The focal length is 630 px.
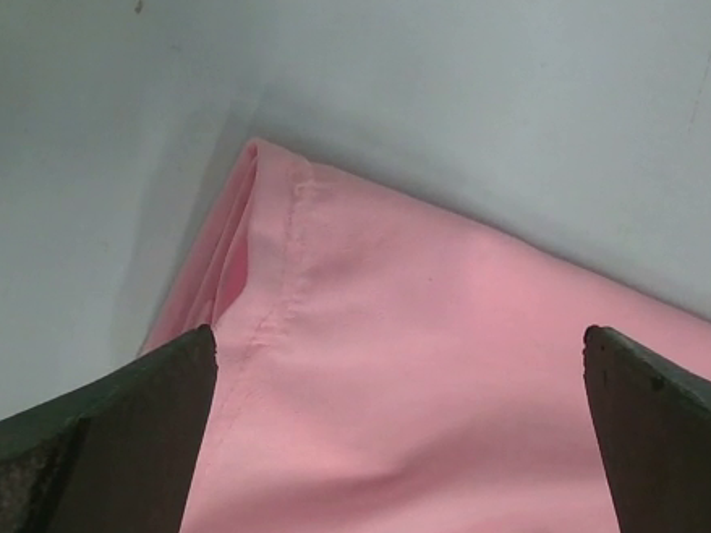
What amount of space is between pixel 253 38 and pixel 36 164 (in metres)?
0.075

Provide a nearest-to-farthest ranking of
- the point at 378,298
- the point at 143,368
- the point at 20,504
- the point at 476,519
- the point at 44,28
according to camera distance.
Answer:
the point at 20,504, the point at 143,368, the point at 44,28, the point at 378,298, the point at 476,519

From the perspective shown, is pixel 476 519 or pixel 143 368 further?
pixel 476 519

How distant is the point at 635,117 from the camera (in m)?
0.233

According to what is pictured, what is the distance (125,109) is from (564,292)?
6.70 inches

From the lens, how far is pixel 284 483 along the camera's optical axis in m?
0.231

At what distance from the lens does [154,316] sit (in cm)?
21.4

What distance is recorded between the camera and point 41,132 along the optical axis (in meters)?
0.190

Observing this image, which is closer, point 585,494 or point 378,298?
point 378,298

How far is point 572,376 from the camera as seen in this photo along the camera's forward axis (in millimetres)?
259

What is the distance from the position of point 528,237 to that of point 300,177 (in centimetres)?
9.5

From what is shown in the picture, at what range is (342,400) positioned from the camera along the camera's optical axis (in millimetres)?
230

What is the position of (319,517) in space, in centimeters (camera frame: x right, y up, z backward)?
(-1.4, -9.4, -24.0)

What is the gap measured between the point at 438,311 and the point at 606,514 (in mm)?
140

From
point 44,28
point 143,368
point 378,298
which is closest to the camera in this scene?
point 143,368

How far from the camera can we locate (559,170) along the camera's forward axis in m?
0.233

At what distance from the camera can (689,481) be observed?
92 millimetres

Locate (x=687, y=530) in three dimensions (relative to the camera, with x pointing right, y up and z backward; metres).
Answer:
(0.051, -0.040, -0.093)

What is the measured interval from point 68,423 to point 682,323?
252mm

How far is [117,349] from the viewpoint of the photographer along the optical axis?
0.703 feet

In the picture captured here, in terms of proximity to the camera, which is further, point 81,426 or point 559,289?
point 559,289

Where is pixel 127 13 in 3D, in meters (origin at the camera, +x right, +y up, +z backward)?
(-0.066, 0.073, -0.186)

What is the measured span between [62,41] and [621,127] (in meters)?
0.191
